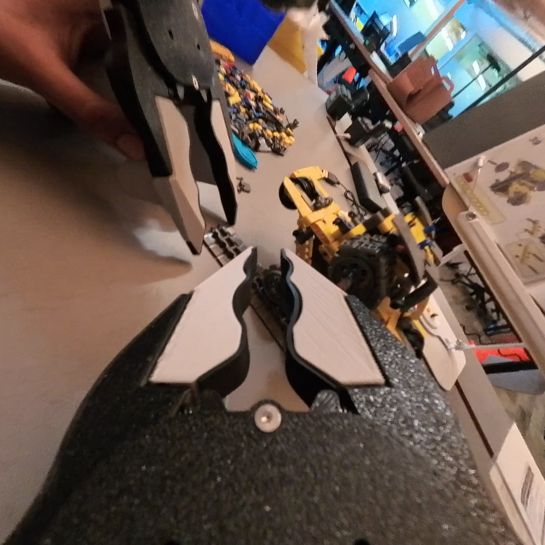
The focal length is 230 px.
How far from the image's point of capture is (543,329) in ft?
0.797

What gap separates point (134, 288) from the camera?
159 mm

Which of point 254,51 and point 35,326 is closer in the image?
point 35,326

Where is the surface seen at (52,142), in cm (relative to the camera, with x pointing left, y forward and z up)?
(16.2, 16.9, 9.6)

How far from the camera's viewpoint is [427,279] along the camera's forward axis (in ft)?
0.515

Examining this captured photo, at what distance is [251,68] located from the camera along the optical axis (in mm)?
444

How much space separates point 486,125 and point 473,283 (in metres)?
4.091

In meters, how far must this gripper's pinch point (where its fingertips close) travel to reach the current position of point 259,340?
0.088

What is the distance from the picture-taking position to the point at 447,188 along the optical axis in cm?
34.2

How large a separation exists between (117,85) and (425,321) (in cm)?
47.7

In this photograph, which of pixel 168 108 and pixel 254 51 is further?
pixel 254 51

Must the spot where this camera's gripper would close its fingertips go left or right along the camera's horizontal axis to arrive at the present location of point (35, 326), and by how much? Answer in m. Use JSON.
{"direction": "left", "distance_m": 0.128}

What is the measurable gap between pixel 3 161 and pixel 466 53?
7291 mm

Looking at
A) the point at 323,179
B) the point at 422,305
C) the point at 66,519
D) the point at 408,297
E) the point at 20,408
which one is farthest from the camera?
the point at 323,179

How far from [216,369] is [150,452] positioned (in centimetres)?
2.3

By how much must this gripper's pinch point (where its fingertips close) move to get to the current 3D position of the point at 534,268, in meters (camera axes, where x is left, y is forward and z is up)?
(-0.301, 0.110, -0.009)

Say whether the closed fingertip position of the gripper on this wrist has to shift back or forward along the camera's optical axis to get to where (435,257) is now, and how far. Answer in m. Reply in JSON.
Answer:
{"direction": "forward", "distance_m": 0.043}

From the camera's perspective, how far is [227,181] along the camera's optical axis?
20.3cm

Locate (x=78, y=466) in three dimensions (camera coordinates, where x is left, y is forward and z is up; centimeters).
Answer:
(4.0, 4.8, -4.0)

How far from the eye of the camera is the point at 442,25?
4678 mm

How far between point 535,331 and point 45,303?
1.429 ft

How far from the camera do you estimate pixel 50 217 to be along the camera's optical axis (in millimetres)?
148

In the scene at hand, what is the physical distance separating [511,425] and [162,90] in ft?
2.362

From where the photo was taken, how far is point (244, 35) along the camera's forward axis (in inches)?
16.02

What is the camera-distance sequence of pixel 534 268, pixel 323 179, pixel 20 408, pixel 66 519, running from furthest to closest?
pixel 323 179 → pixel 534 268 → pixel 20 408 → pixel 66 519

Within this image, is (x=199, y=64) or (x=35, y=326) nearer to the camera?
(x=35, y=326)

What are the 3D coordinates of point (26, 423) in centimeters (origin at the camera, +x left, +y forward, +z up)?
(11.6, 10.8, -7.1)
